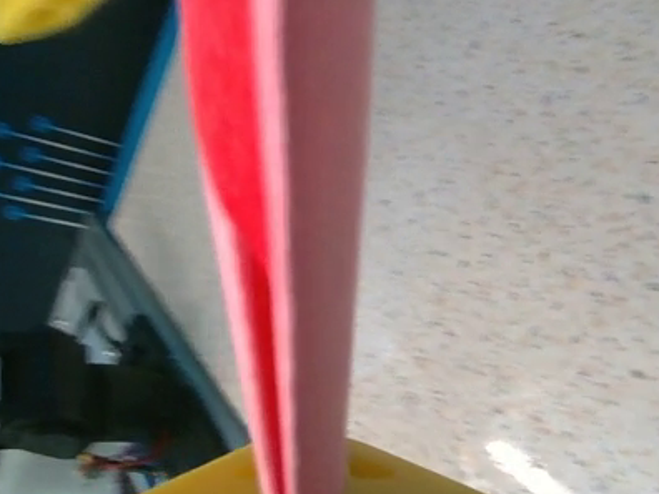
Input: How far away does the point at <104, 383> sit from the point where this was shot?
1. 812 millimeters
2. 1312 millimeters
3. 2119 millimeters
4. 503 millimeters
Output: 4.
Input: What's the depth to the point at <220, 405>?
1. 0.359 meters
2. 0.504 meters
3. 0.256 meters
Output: 2.
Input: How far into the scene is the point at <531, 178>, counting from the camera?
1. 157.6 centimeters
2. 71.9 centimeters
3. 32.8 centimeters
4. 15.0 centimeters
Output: 3.
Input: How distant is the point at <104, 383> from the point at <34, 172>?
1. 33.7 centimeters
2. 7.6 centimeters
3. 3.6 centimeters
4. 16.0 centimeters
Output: 1.
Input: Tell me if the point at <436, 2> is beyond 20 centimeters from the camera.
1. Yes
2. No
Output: 1.
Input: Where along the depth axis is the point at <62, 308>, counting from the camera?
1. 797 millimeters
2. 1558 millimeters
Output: 1.
